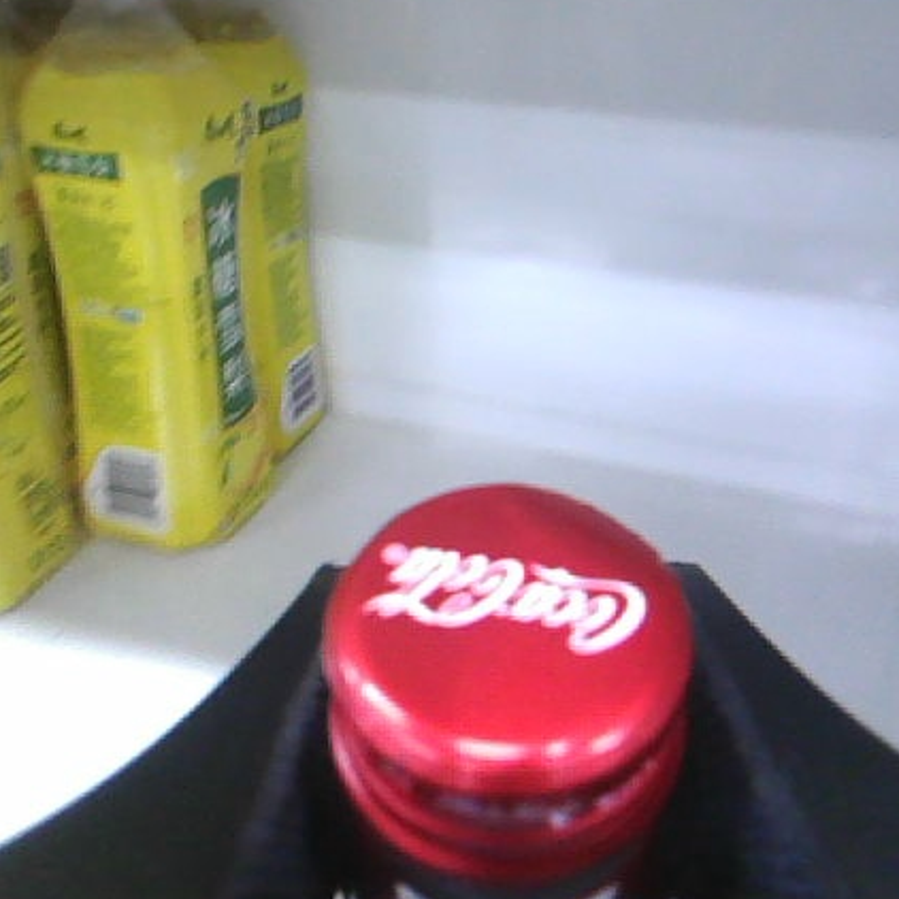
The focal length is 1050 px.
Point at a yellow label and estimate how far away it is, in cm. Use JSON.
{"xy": [135, 150], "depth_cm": 32.8}
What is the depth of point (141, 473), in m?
0.38
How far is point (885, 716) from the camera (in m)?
0.33
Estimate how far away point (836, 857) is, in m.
0.06
